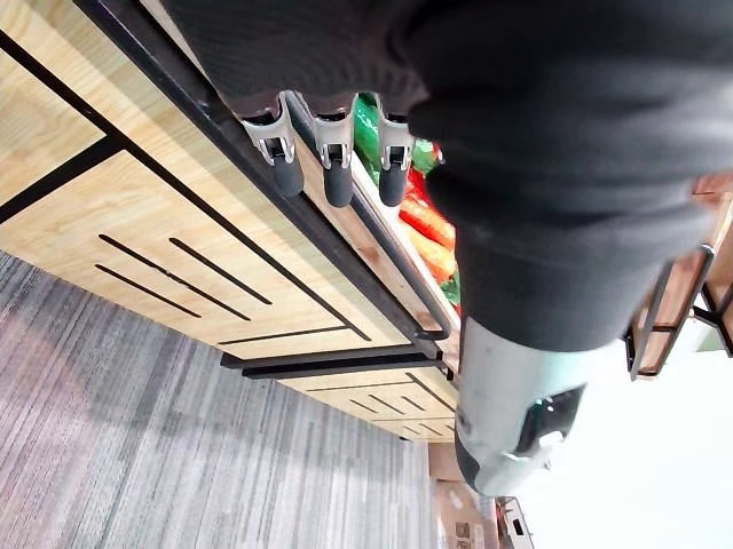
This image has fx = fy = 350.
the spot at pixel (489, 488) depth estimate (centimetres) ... 11.2
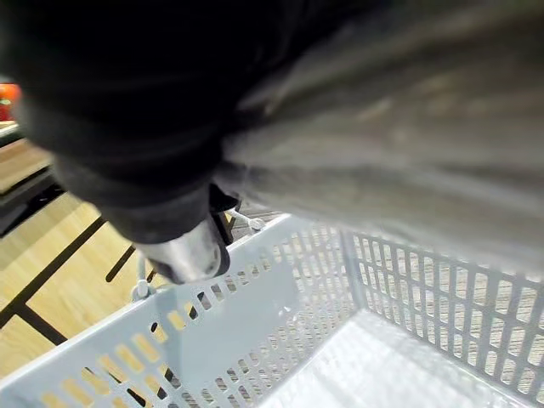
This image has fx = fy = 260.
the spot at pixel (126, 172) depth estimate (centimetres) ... 6.2
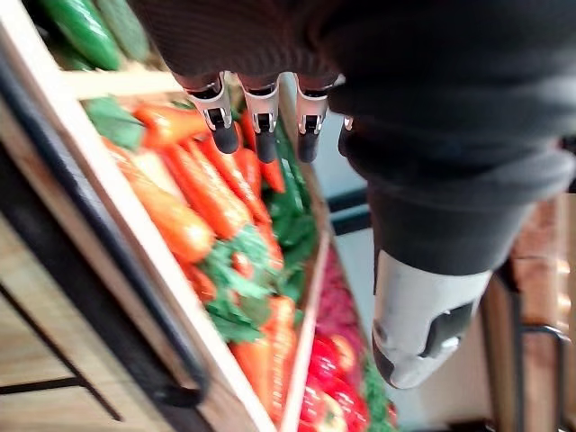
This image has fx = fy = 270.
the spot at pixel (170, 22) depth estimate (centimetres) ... 7.0
